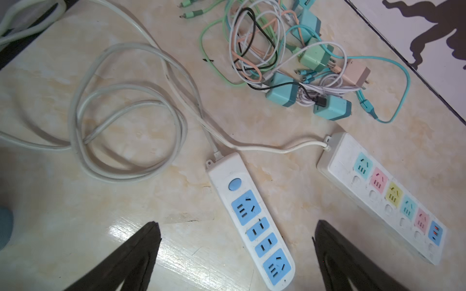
Using screen coordinates where y increases downward, is the dy needed to move a cursor from the power strip near (347, 164) to the teal plug near (337, 109) negative or positive?
negative

To shove the power strip near (347, 164) toward the middle of the image, which side of it do you press on, left or right?
right

After applying np.flipud to the image, which would appear lower, the power strip near (347, 164) or the teal plug near (337, 109)?
the teal plug

